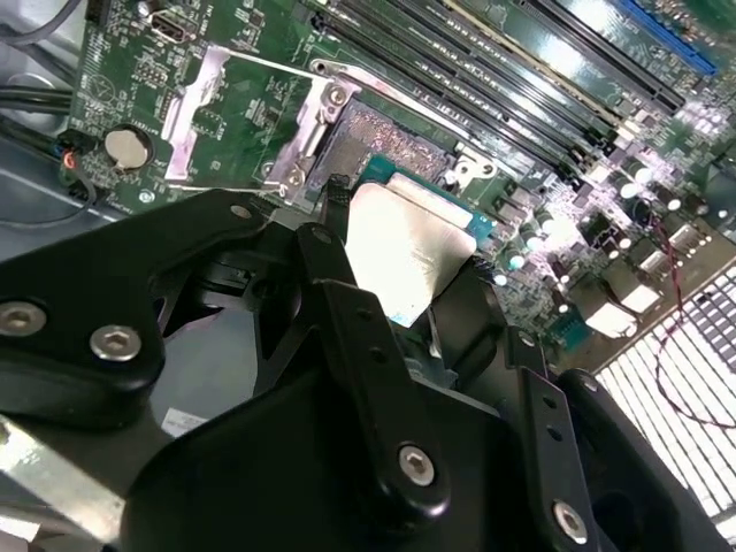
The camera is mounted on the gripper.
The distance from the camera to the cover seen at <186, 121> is 17 centimetres.
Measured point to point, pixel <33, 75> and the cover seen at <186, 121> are 12 centimetres apart.
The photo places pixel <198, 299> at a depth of 10 centimetres.
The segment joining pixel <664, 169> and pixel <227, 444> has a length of 25 centimetres.
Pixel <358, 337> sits 8 centimetres from the camera.
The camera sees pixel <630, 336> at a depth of 25 centimetres.
